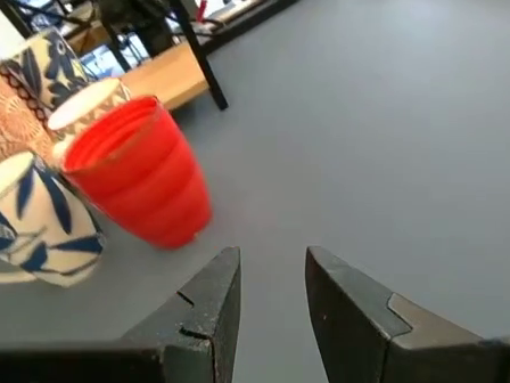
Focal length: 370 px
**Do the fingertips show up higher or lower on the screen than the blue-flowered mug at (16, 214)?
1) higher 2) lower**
2

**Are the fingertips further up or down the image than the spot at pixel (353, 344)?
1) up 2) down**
1

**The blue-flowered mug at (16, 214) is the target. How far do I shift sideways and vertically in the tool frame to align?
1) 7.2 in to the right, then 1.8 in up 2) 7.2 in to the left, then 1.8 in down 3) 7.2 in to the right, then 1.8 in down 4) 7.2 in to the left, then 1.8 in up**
2

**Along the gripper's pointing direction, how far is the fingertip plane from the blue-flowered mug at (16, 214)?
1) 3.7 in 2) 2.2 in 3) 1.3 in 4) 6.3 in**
4

